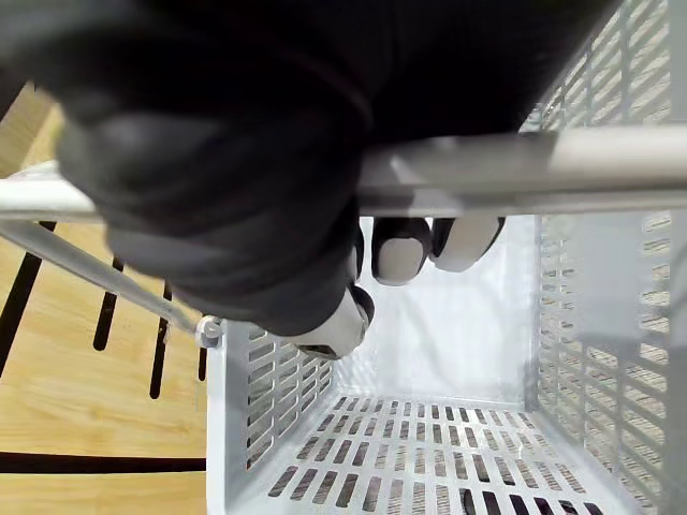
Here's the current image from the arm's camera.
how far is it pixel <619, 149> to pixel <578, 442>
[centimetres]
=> ~28.0 centimeters
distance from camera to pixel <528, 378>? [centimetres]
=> ~32.5 centimeters
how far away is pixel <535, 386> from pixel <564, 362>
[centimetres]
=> ~7.9 centimeters
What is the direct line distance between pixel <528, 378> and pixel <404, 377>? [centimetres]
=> ~12.3 centimeters
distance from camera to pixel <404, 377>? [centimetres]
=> ~34.1 centimeters
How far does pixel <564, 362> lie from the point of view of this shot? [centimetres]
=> ~26.1 centimeters
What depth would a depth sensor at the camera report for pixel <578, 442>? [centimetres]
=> ~24.4 centimeters
